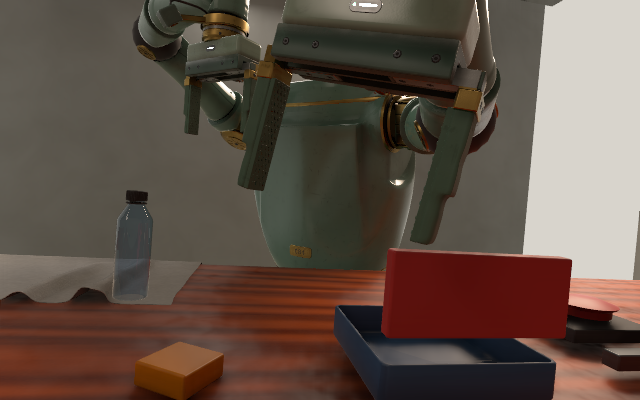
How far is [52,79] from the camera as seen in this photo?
2.648 meters

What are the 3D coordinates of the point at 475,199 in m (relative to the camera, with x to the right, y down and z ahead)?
(1.284, -0.004, 3.302)

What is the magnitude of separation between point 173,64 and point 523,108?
3.270 meters

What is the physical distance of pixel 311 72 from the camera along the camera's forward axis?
0.263 meters

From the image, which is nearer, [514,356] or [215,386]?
[215,386]

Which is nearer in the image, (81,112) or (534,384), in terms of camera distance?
(534,384)

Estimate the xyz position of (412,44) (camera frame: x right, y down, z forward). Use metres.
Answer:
(0.048, -0.081, 0.209)

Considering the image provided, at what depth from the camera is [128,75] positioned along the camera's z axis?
2739 millimetres

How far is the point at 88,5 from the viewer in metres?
2.673

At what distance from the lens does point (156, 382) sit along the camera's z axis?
0.902 feet

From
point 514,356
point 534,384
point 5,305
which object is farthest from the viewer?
point 5,305

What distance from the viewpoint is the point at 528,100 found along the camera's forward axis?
3364 mm

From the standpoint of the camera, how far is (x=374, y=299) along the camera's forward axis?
0.566 m

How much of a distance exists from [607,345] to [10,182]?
3216 mm

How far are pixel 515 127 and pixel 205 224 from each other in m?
2.626

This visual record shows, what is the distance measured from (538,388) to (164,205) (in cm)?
283.6

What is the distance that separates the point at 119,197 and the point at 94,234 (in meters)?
0.300

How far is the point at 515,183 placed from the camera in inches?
132.71

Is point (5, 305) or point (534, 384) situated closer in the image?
point (534, 384)

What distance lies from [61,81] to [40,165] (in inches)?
22.65

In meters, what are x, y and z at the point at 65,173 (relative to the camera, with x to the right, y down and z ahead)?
(-1.710, -0.178, 2.686)

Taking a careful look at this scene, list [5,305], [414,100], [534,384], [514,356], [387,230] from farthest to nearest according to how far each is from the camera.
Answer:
[387,230]
[414,100]
[5,305]
[514,356]
[534,384]

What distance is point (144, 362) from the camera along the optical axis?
281 mm
